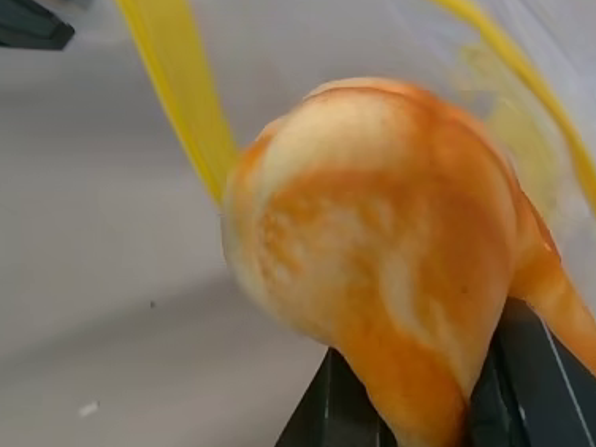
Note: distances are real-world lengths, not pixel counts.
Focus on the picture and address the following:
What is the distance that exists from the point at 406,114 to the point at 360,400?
0.102 feet

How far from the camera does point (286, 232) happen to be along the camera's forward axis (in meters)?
0.064

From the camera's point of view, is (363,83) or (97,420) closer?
(363,83)

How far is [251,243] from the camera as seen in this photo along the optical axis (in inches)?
2.64

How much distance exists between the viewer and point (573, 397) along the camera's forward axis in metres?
0.060

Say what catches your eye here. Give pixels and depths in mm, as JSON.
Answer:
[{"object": "orange snack", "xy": [379, 235], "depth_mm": 62}]

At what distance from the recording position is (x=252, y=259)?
6.7 centimetres

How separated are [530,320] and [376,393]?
0.024 m

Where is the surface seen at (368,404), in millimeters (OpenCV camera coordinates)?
(7, 19, 64)

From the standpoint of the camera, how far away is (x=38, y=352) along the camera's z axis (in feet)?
0.484

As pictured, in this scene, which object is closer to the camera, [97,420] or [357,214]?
[357,214]

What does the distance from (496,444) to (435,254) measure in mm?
20

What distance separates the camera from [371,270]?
62 millimetres

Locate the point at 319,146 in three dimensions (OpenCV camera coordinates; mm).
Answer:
(2, -8, 65)

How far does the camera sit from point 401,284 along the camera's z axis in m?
0.062

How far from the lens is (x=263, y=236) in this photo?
6.5 centimetres
